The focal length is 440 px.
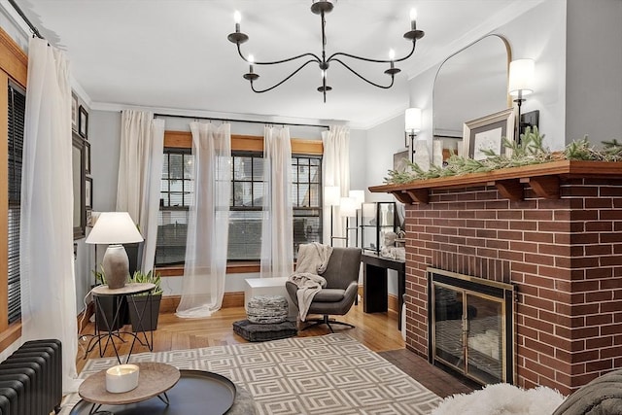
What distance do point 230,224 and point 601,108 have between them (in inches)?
185

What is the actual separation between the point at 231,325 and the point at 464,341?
2.78 m

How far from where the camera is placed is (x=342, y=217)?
20.9ft

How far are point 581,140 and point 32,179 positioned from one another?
134 inches

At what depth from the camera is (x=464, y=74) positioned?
3.36m

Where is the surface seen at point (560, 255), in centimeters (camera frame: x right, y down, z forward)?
(137, 26, 241)

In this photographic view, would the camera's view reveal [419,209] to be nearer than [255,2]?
No

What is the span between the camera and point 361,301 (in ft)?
20.1

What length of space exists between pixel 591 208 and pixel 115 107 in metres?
5.27

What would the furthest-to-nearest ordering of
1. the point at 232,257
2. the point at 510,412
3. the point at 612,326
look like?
the point at 232,257, the point at 612,326, the point at 510,412

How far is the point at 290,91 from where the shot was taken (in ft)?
16.1

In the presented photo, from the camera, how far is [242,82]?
4555 mm

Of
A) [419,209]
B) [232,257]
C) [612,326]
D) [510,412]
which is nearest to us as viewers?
[510,412]

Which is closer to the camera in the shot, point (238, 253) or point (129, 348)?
point (129, 348)

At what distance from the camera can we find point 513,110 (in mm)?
2803

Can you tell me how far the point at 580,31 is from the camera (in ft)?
8.39

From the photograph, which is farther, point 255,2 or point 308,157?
point 308,157

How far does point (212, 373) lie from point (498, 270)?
76.3 inches

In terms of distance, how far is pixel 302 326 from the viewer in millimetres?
4895

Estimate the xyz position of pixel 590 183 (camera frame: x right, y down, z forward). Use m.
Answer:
(1.53, -0.13, 2.39)

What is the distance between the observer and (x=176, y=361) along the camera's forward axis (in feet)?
12.5

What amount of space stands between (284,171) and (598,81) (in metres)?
4.11

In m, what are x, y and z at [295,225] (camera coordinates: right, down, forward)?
(-0.22, 0.27, 6.45)
